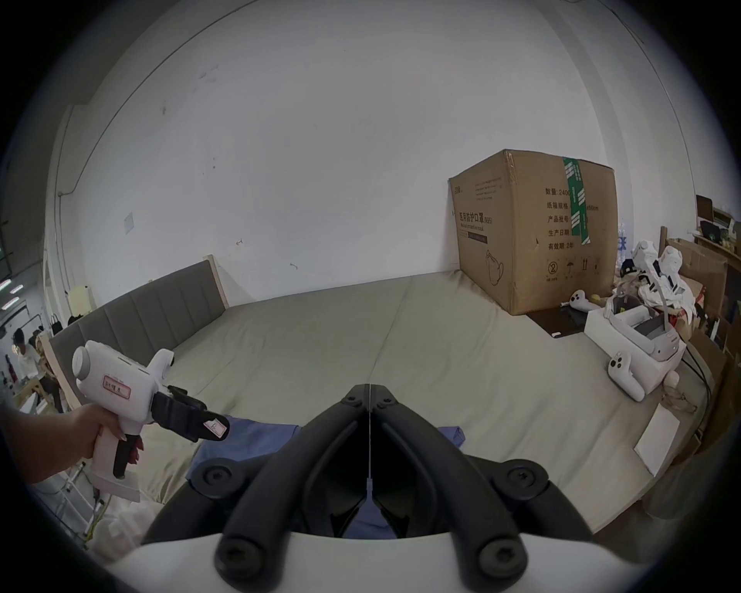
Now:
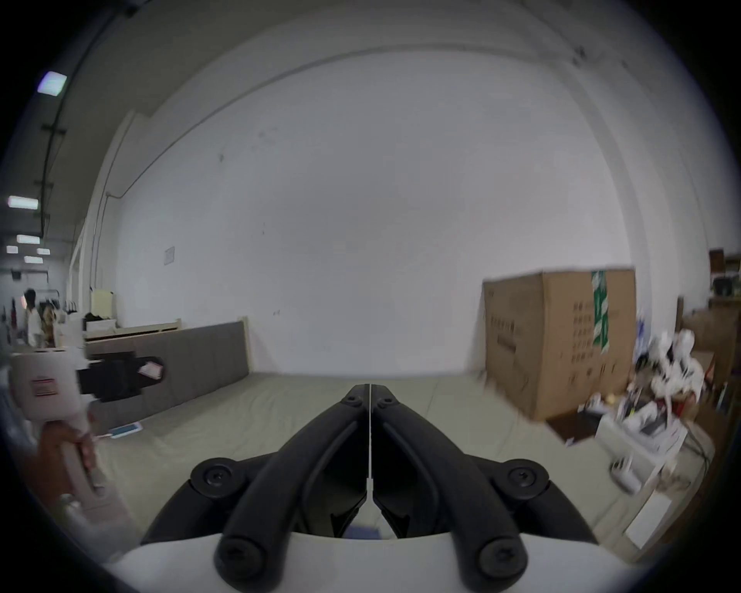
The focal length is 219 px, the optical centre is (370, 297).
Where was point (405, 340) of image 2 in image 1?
[372, 245]
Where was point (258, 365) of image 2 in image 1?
[231, 299]
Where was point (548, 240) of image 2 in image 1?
[519, 141]
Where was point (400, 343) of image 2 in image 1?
[367, 249]
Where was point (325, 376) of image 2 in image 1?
[297, 296]
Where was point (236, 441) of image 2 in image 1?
[210, 373]
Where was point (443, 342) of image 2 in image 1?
[412, 244]
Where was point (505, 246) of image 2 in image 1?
[471, 144]
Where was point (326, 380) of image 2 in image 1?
[298, 299]
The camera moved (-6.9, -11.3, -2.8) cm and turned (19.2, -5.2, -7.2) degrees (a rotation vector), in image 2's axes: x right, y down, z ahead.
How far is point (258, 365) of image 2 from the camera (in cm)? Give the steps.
Match in image 1: (231, 299)
Lens distortion: too large to triangulate
Depth: about 137.3 cm
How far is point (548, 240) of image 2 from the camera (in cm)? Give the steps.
Match in image 1: (519, 141)
Lens distortion: too large to triangulate
Depth: about 103.5 cm
